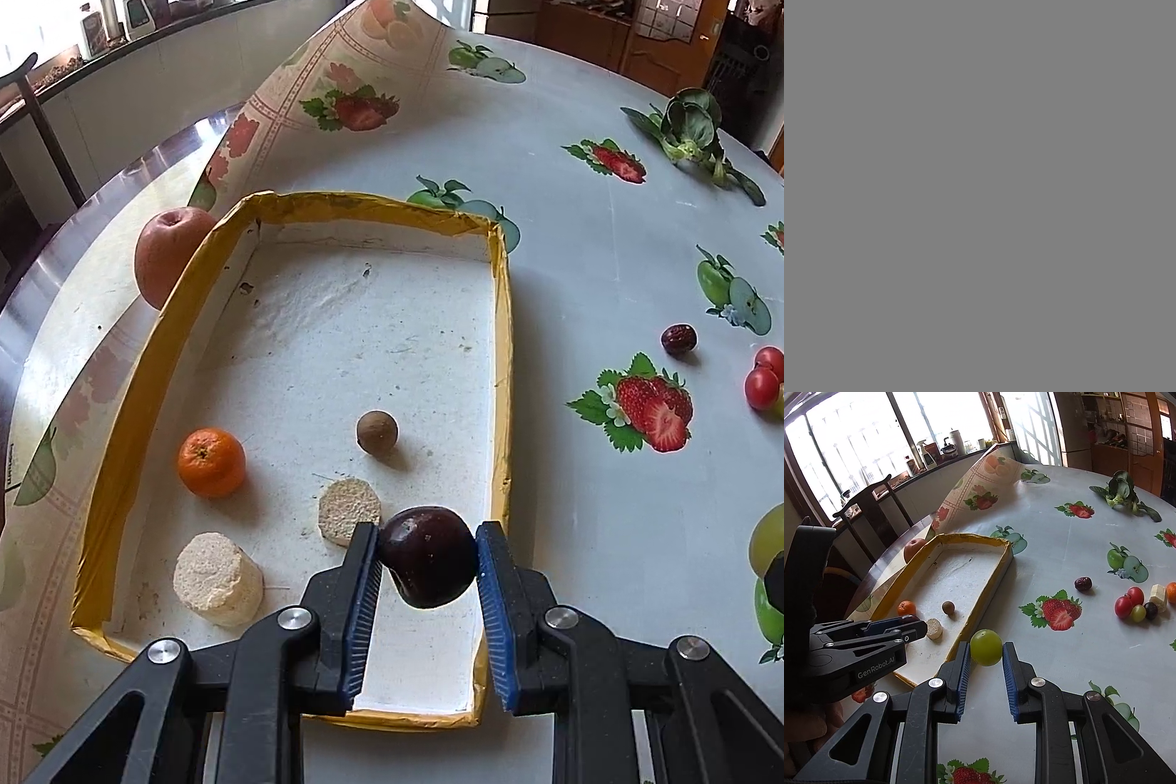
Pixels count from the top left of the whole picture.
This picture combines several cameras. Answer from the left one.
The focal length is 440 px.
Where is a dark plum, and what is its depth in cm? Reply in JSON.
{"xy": [429, 557], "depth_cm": 10.9}
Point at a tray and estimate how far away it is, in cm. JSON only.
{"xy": [505, 354], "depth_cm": 22.1}
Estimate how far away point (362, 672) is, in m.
0.077
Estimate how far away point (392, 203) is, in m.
0.278
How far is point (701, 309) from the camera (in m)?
0.302
